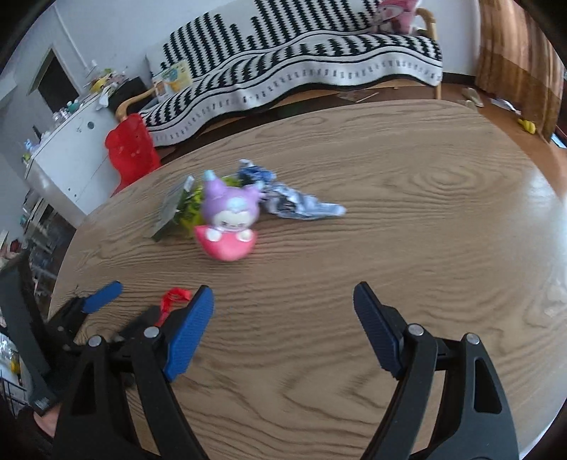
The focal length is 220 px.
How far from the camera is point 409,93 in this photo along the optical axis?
108.0cm

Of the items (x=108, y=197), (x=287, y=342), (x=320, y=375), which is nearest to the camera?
(x=320, y=375)

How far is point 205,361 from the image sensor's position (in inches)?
6.29

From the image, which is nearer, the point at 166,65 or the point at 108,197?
the point at 166,65

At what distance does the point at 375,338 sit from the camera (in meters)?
0.080

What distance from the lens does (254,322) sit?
0.558ft

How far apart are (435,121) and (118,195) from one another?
2.333ft

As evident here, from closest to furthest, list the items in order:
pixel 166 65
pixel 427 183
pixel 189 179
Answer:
pixel 427 183 → pixel 189 179 → pixel 166 65

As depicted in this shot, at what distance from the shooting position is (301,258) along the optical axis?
0.625 feet

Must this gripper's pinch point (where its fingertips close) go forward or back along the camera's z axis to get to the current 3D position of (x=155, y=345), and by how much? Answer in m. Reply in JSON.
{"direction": "back", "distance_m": 0.067}

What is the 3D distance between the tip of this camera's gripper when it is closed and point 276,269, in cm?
6.4

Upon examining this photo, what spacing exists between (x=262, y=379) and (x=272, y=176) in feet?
0.639

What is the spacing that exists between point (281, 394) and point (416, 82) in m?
1.075

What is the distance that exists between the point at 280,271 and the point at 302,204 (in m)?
0.064

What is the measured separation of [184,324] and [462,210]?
238 mm

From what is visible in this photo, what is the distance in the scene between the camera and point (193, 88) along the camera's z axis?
784 mm

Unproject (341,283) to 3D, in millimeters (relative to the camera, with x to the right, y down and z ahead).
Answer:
(45, 41, 166)

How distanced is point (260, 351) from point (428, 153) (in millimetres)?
279

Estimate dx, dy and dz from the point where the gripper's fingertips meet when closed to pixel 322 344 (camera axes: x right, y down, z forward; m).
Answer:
(0.027, 0.047, 0.015)

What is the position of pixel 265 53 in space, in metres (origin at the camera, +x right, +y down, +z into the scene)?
(-0.087, -0.832, 0.755)

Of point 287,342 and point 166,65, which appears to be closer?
point 287,342

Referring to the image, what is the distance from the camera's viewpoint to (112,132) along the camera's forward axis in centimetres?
78.7

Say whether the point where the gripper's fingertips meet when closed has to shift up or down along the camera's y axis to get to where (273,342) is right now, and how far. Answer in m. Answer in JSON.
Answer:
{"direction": "down", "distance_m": 0.050}

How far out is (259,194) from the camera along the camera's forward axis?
204 millimetres

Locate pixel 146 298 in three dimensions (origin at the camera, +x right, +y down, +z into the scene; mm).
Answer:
(-172, 82, 222)

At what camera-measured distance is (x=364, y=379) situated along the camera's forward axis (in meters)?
0.119

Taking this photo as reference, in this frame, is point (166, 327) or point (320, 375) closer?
point (166, 327)
